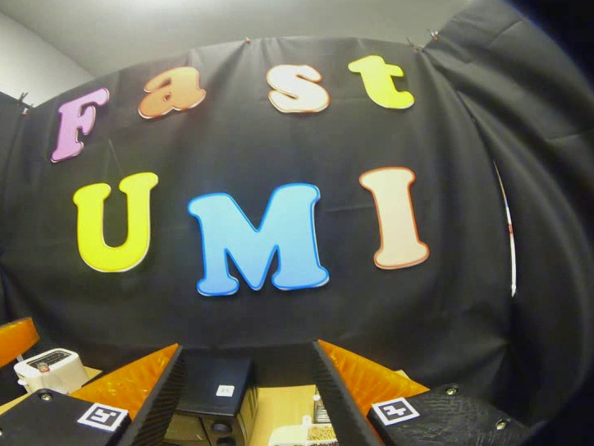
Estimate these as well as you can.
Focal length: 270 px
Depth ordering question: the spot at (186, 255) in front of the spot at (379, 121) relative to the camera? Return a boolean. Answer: True
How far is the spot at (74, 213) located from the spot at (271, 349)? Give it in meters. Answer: 0.765 m.
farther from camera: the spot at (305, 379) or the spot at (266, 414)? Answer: The spot at (305, 379).
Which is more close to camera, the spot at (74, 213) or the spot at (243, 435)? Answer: The spot at (243, 435).
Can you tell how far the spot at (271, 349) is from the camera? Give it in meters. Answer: 0.618 m.
